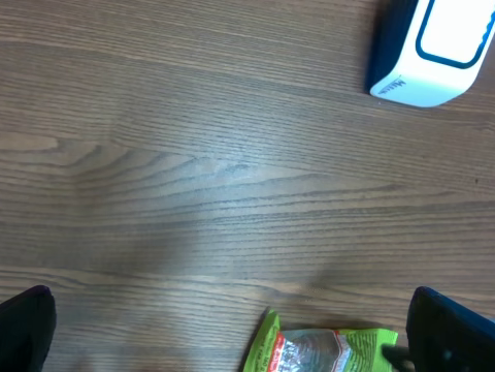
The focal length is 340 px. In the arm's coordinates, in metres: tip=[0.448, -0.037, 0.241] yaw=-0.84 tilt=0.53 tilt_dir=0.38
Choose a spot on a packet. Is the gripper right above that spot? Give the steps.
Packet: pixel (305, 350)
Going straight down, the gripper lands at: (176, 228)
Error right in the image ≈ 0.140 m
Error up in the image ≈ -0.133 m
Image right, in the arm's axes = (cos(yaw), sin(yaw)) = (cos(-0.84), sin(-0.84)) = (0.667, -0.745)
Image up, in the arm's axes = (-sin(yaw), cos(yaw)) = (0.745, 0.667)
Move = error right × image right + error up × image up = 0.140 × (0.667, -0.745) + (-0.133) × (0.745, 0.667) = (-0.006, -0.193) m
Target = tip + move = (0.448, -0.037) + (-0.006, -0.193) = (0.442, -0.230) m
Length of the move = √((-0.006)² + (-0.193)²) = 0.193 m
Lined up (within 0.02 m)? 0.193 ≥ 0.02, so no
